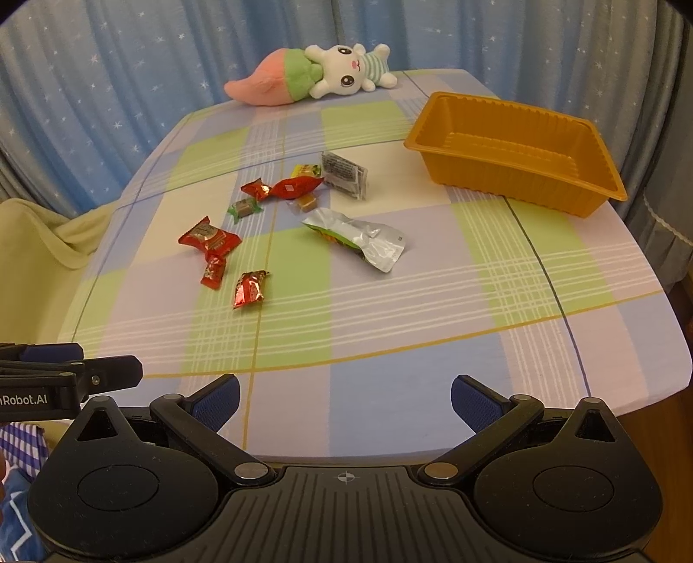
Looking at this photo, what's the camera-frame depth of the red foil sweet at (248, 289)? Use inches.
Maybe 12.5 in.
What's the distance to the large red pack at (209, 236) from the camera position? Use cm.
The large red pack at (209, 236) sits about 35.6 cm away.
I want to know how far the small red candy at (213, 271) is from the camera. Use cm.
Estimated at 34.1 cm.
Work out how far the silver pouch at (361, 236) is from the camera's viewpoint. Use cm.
It's roughly 32.1 cm from the lens.
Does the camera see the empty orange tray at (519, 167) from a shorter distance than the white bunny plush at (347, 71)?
yep
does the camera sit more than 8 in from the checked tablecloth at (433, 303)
yep
